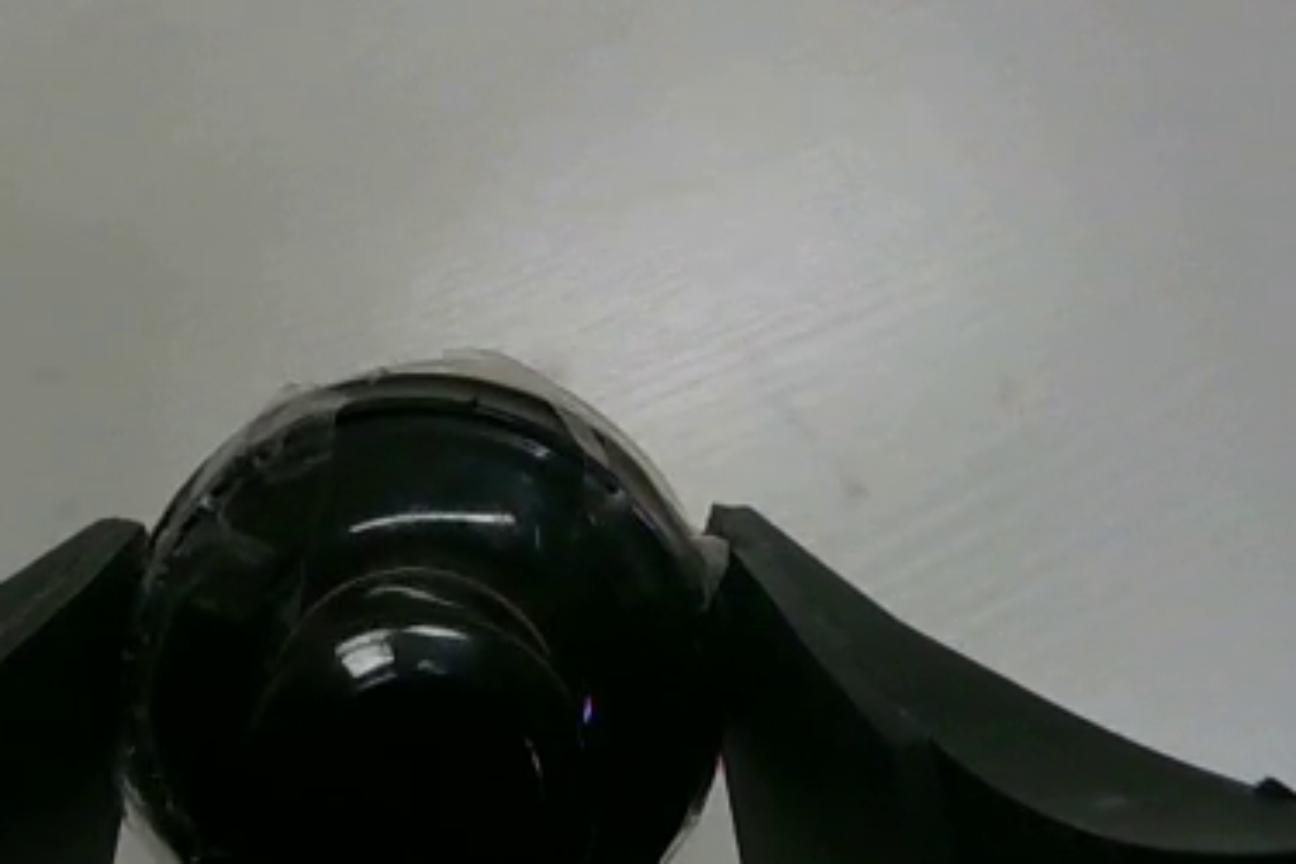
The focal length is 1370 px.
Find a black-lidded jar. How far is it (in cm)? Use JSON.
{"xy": [423, 737], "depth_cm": 9.8}
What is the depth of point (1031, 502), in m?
0.273
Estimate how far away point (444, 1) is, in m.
0.295
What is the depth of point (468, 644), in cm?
9.9
